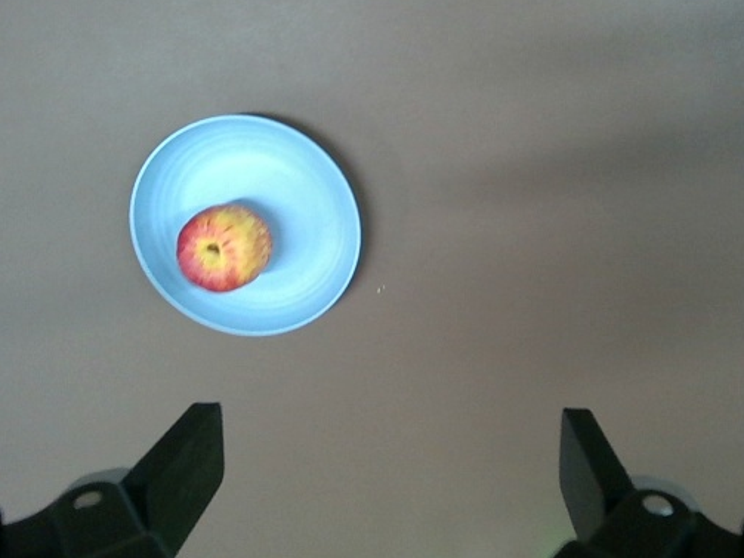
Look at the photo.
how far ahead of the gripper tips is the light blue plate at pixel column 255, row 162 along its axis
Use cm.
roughly 34cm
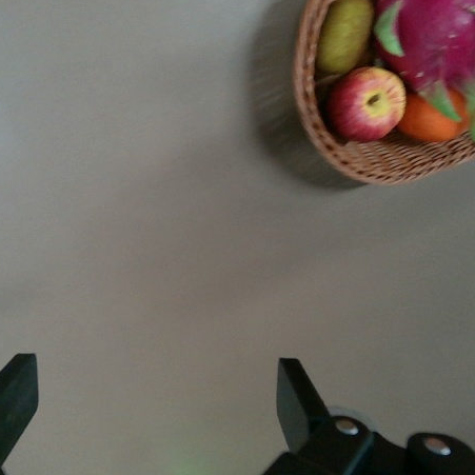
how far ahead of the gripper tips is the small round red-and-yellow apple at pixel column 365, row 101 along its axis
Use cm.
roughly 24cm
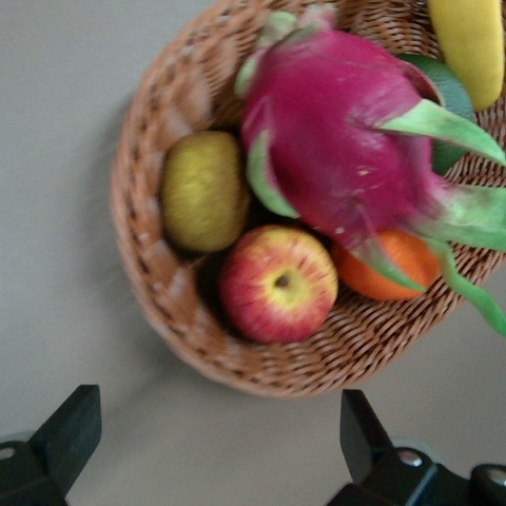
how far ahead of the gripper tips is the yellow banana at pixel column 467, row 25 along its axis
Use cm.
roughly 9cm
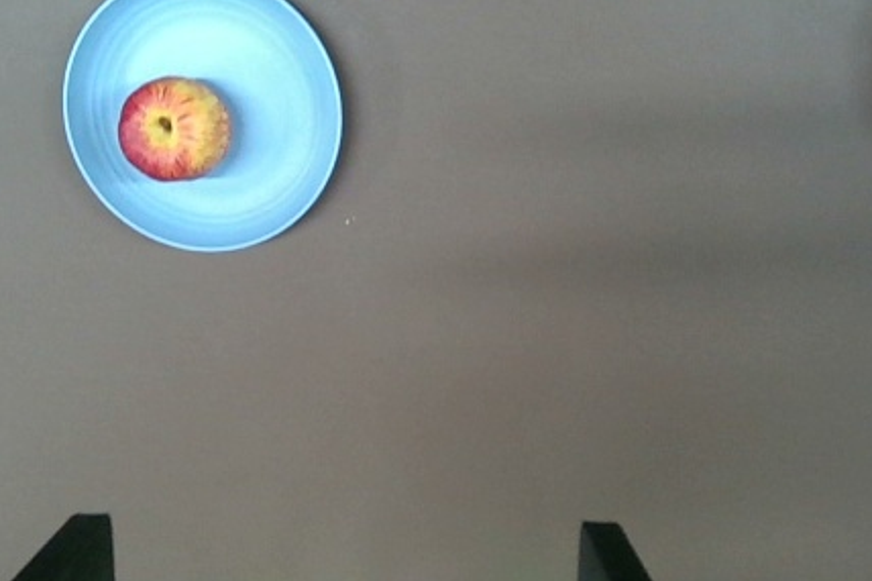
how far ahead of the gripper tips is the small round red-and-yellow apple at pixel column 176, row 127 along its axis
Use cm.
roughly 37cm
